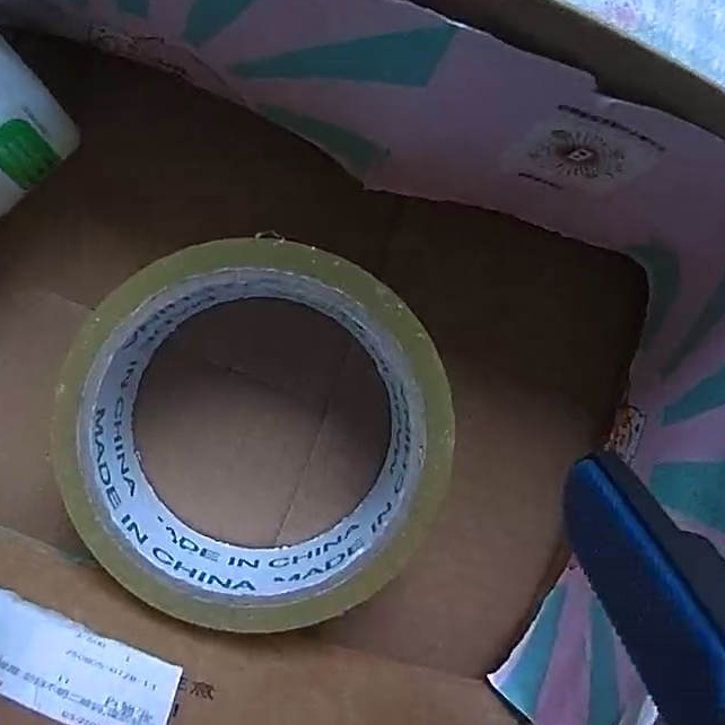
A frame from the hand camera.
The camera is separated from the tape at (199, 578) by 0.16 meters.
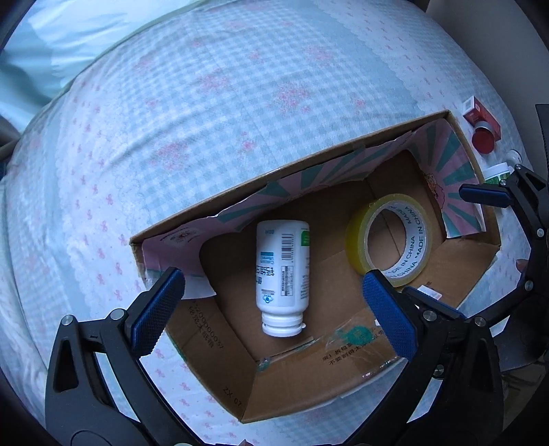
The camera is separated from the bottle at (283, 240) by 0.18 meters.
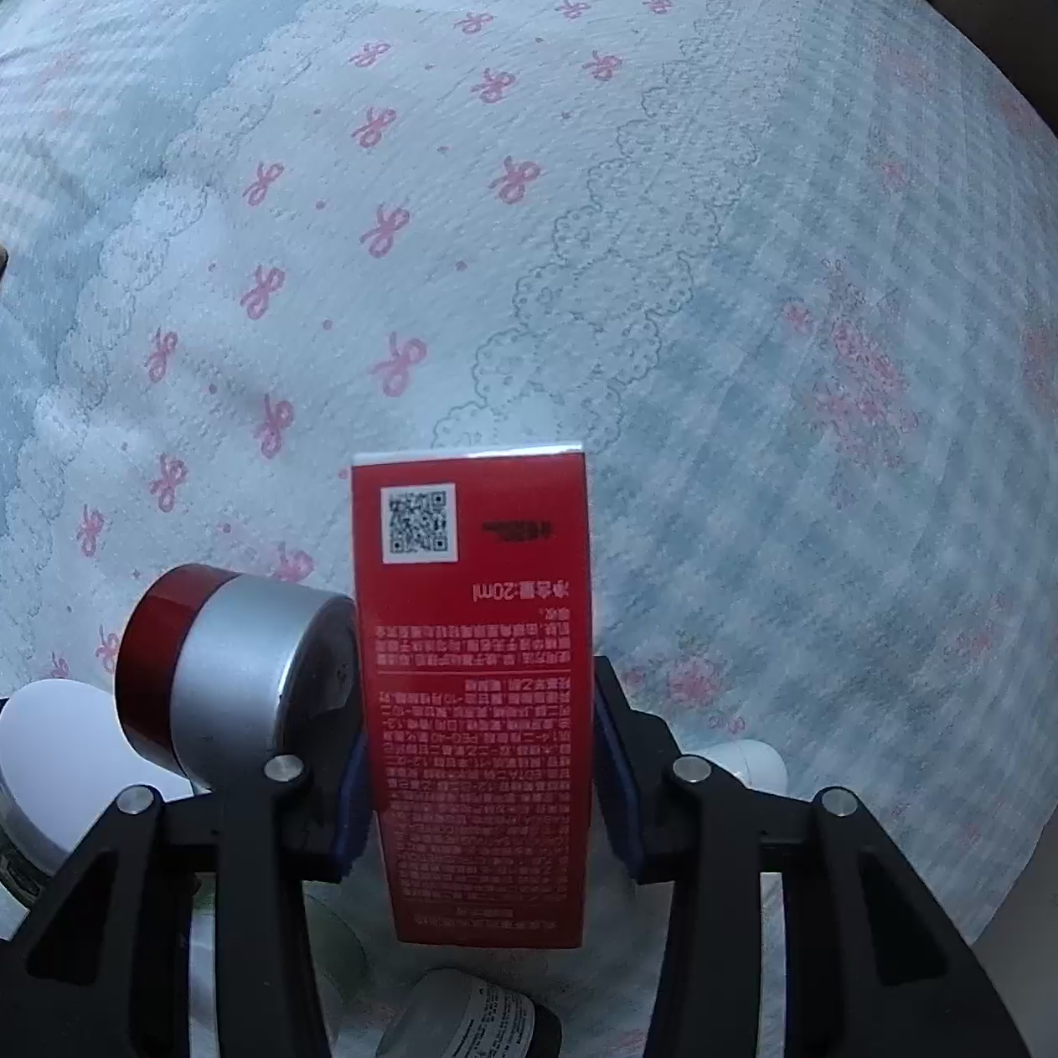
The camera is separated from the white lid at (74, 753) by 0.13 meters.
